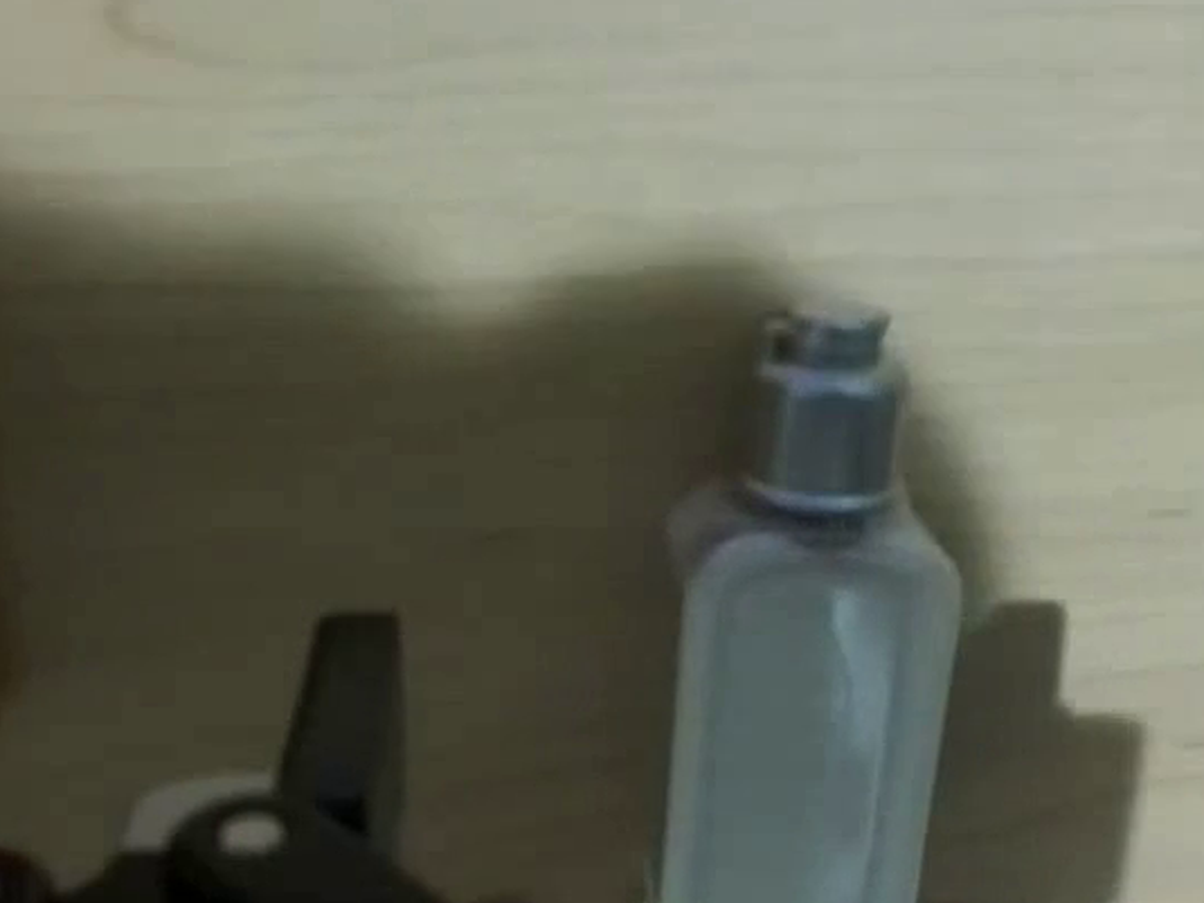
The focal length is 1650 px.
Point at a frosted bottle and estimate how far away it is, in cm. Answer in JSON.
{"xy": [795, 755], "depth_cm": 18.5}
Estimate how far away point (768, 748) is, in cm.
18.5
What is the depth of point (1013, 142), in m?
0.185
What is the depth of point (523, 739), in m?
0.211
